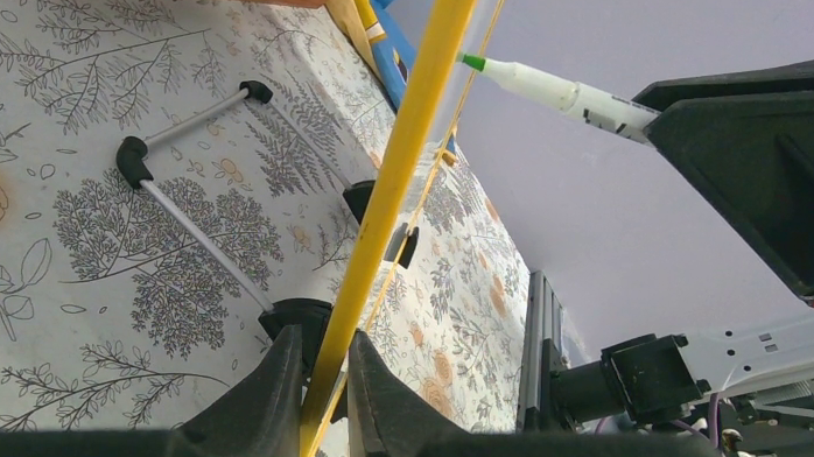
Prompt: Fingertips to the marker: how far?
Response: roughly 11.1 centimeters

